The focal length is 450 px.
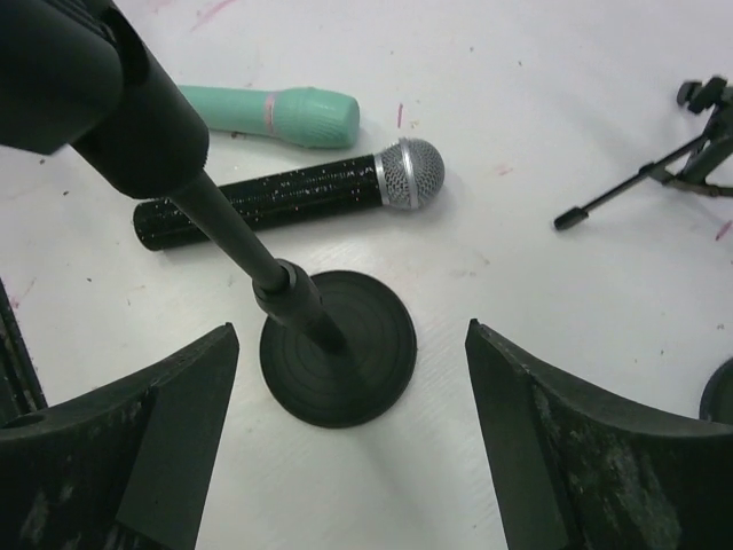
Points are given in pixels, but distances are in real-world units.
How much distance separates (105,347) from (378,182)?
0.241 meters

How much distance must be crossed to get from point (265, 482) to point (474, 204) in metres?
0.248

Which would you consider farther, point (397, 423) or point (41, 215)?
point (41, 215)

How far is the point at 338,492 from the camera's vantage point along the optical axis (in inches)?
11.41

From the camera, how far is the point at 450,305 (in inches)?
12.64

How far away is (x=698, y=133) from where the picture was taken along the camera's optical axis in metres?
0.342

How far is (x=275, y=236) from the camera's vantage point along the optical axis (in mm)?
354

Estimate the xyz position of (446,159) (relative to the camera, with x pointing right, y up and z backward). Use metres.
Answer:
(0.061, 0.094, -0.360)

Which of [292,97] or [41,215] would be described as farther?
[41,215]

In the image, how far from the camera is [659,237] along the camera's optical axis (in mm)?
319

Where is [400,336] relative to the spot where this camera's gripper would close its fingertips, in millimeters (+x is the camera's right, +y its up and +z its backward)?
(27, -20, -156)

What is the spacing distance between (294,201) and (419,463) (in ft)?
0.647

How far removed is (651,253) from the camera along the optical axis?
31.6cm

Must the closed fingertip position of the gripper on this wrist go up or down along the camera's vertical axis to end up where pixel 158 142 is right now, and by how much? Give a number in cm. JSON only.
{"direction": "up", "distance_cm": 4.5}

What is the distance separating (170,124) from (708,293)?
0.349 m

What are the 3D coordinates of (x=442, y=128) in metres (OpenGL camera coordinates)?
(0.060, 0.122, -0.369)

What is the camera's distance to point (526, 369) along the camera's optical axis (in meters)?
0.102

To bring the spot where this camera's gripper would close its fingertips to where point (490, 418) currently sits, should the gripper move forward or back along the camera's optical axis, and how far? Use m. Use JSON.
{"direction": "back", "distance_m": 0.025}

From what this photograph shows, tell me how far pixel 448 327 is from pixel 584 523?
0.245m

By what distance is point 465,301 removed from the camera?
32.0cm

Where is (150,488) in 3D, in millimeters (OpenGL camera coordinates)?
(-44, -43, -90)

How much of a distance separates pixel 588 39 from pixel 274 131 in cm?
27.9

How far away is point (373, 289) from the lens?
12.65 inches

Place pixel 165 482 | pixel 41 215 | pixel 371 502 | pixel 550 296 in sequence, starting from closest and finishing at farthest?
pixel 165 482 → pixel 371 502 → pixel 550 296 → pixel 41 215

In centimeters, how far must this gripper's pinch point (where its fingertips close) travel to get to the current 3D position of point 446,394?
17.3

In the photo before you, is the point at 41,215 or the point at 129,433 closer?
the point at 129,433

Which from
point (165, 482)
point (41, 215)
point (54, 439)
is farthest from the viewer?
point (41, 215)
